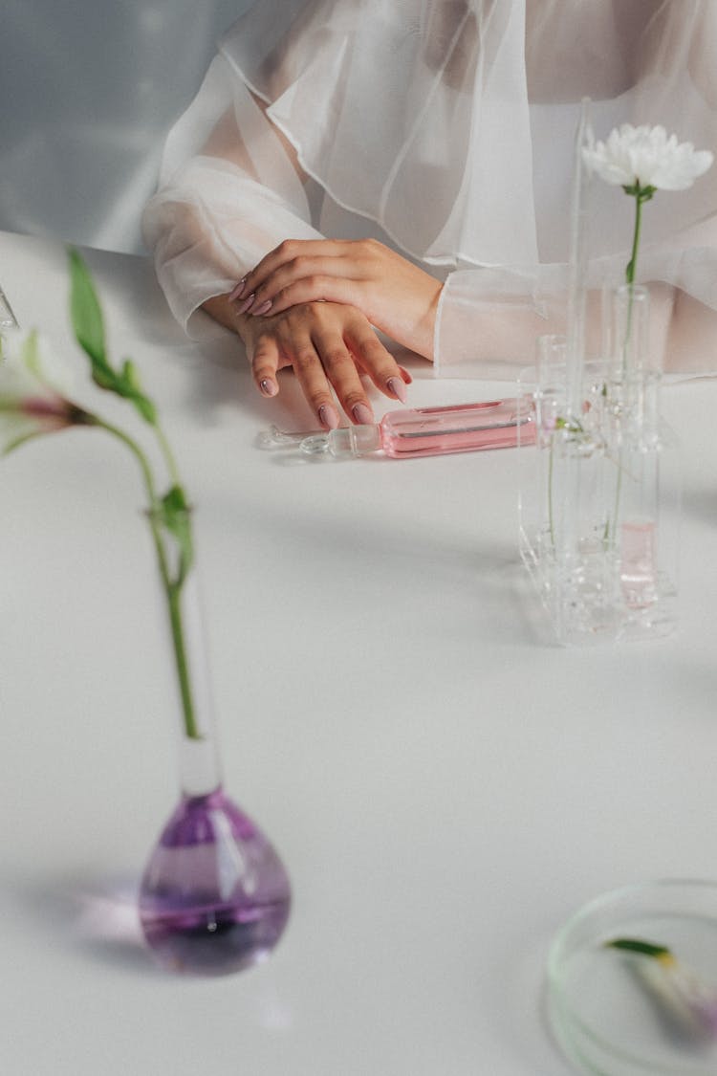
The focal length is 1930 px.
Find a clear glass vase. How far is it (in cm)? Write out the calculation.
Pixel: (206, 834)
Endpoints: (155, 521), (219, 973)
Span in the image = sqrt((219 - 155)**2 + (973 - 521)**2) = 457 px
Actual span ~ 20.7 cm
Distance = focal length * actual span / span in the image = 1930 * 20.7 / 457 = 87.4 cm
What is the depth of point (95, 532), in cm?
121.3
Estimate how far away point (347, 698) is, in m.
1.038
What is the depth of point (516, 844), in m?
0.937
